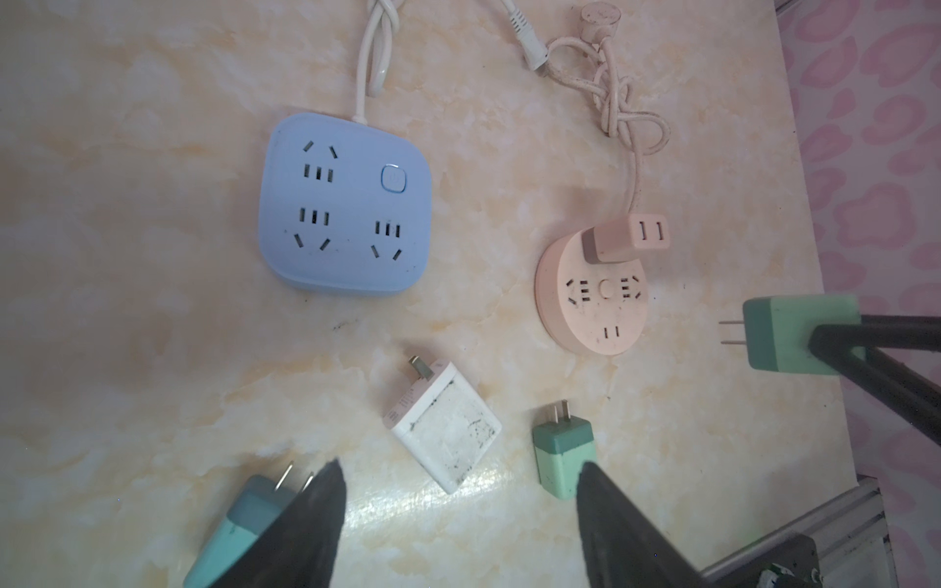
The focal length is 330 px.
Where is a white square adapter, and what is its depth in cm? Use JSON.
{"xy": [442, 421], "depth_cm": 20.1}
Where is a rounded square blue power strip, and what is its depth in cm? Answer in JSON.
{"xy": [344, 207], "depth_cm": 19.5}
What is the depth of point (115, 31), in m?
0.19
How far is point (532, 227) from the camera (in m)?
0.28
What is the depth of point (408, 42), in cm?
26.0
